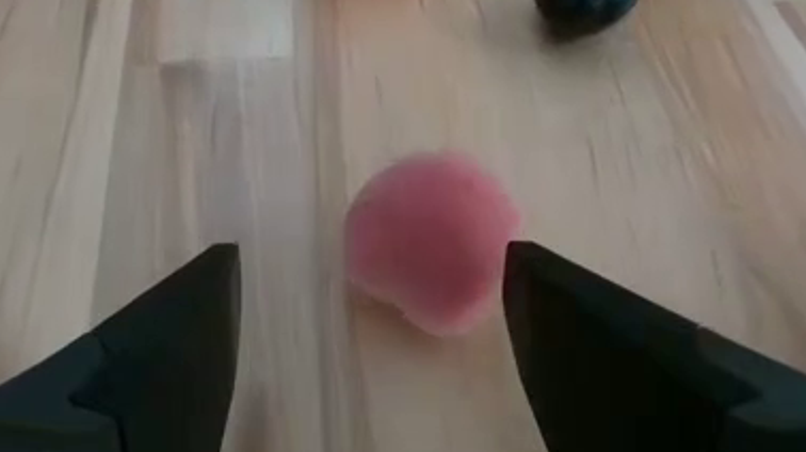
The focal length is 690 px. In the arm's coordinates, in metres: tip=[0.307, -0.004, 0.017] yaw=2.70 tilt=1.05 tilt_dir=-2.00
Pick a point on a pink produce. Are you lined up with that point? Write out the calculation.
Pink produce: at (433, 218)
Going straight down, the gripper lands at: (374, 345)
Gap right in the image ≈ 0.010 m
Gap up in the image ≈ 0.012 m
Image right, in the arm's axes = (cos(yaw), sin(yaw)) = (cos(2.70), sin(2.70)) = (-0.904, 0.427)
Image up, in the arm's axes = (-sin(yaw), cos(yaw)) = (-0.427, -0.904)
Move = gap right × image right + gap up × image up = 0.010 × (-0.904, 0.427) + 0.012 × (-0.427, -0.904) = (-0.014, -0.007) m
New position = tip + move = (0.307, -0.004) + (-0.014, -0.007) = (0.293, -0.011) m
Distance to move = √((-0.014)² + (-0.007)²) = 0.016 m
Lined up (within 0.02 m)? 0.016 < 0.02, so yes
